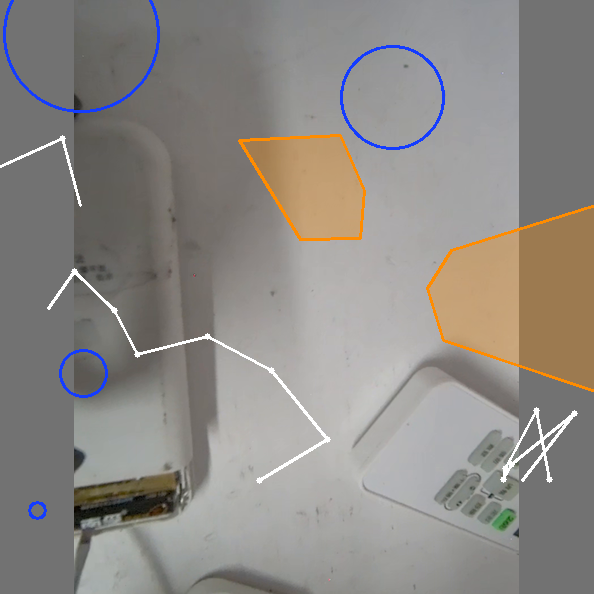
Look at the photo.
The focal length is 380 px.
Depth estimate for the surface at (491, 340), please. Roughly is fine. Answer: about 0.16 m
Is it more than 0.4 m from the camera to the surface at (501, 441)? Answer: nope
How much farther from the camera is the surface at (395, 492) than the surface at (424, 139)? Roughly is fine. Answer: about 0.03 m
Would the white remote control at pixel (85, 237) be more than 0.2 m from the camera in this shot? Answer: nope
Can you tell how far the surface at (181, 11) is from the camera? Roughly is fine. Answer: about 0.10 m
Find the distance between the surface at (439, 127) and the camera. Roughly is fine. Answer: about 0.13 m
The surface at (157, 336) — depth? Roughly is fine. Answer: about 0.11 m
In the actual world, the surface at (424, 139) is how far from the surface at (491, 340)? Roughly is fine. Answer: about 0.09 m
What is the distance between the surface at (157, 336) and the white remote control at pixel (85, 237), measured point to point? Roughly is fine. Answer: about 0.03 m
